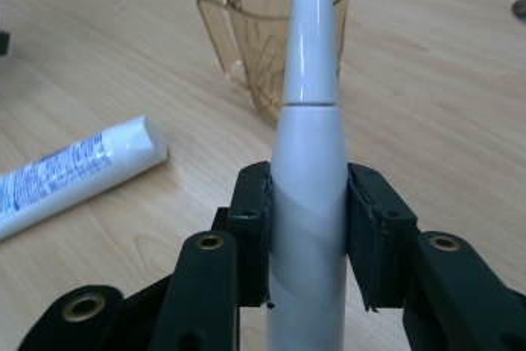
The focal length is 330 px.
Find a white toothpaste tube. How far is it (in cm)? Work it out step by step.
Position in the image: (53, 181)
Edge pixels: (41, 158), (66, 208)
Size in pixels = √((66 − 41)² + (208 − 158)²) = 56 px
Real size ≈ 4.1 cm
Distance = focal length × real size / size in pixels = 330 × 4.1 / 56 = 24.2 cm
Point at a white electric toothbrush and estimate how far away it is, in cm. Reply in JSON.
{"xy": [306, 139], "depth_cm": 9.0}
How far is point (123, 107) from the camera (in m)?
0.299
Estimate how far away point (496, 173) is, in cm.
22.9
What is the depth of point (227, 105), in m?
0.288
